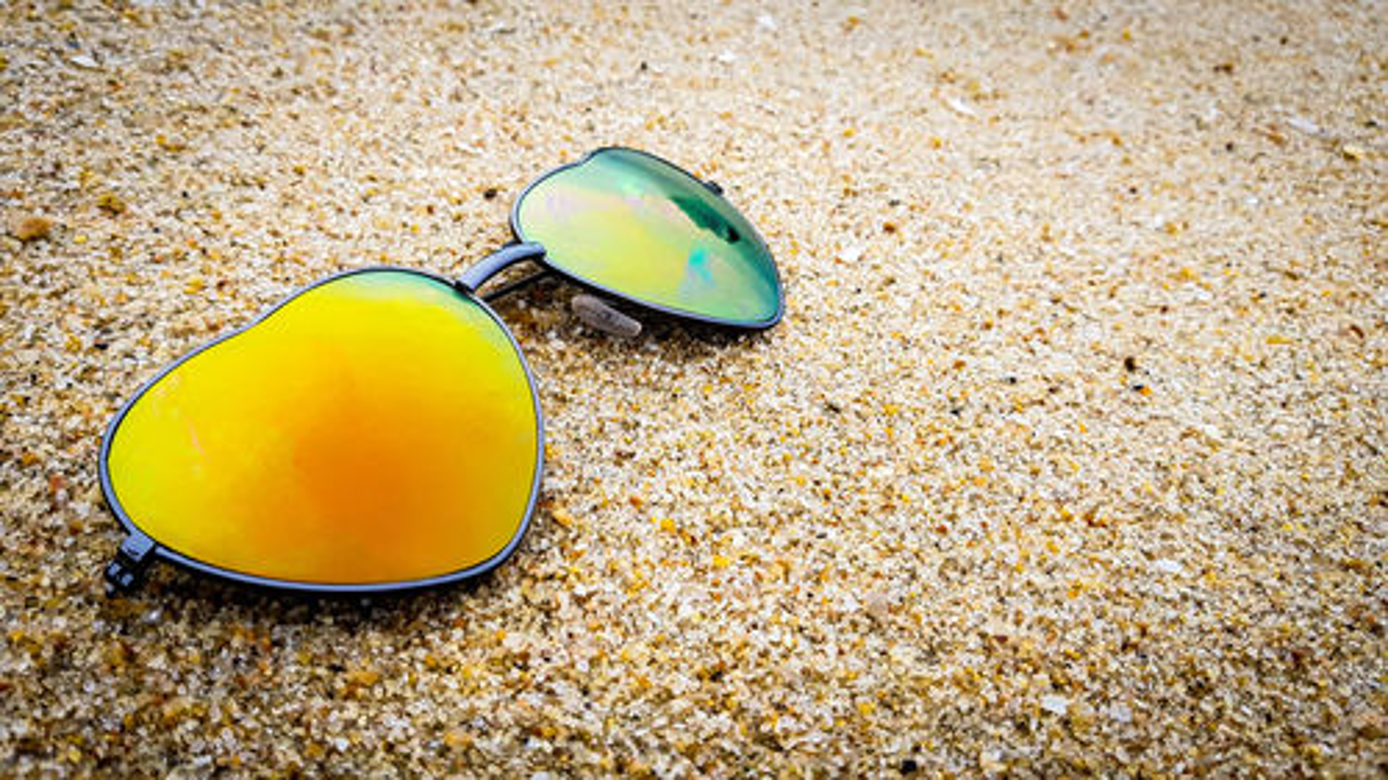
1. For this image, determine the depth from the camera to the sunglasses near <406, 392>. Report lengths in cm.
around 14.3 cm
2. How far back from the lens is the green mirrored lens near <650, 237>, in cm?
around 18.2 cm
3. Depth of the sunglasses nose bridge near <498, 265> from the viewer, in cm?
around 16.2 cm
